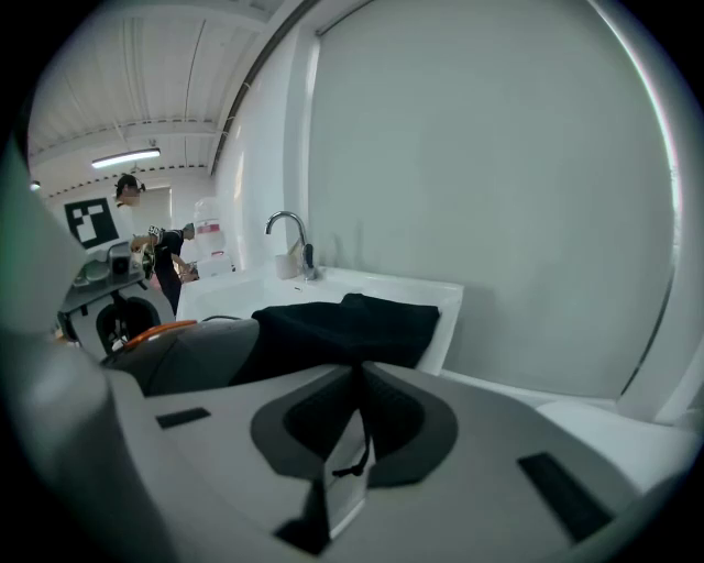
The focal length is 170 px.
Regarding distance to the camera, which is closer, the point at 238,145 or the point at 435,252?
the point at 435,252

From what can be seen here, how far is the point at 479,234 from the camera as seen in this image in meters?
0.408

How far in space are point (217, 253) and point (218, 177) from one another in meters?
2.211

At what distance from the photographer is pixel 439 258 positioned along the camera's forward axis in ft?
1.640

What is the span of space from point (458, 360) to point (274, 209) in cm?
110.7

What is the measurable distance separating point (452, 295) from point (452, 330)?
114 mm

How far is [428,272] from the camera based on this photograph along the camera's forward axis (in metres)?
0.530

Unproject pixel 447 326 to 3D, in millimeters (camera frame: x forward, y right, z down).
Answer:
(279, 169, 88)

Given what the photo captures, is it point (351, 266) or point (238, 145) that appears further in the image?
point (238, 145)

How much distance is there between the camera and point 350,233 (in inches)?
28.11

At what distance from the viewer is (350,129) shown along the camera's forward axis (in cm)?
58.9

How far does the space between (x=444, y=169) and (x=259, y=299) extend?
91.2 cm

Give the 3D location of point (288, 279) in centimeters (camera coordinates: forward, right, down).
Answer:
(64.8, -27.2, 0.5)

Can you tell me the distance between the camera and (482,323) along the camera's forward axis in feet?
1.456

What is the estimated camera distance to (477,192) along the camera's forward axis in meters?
0.381

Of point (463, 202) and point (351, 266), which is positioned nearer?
point (463, 202)

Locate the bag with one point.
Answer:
[345,329]

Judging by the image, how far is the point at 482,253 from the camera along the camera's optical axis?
41.3 centimetres
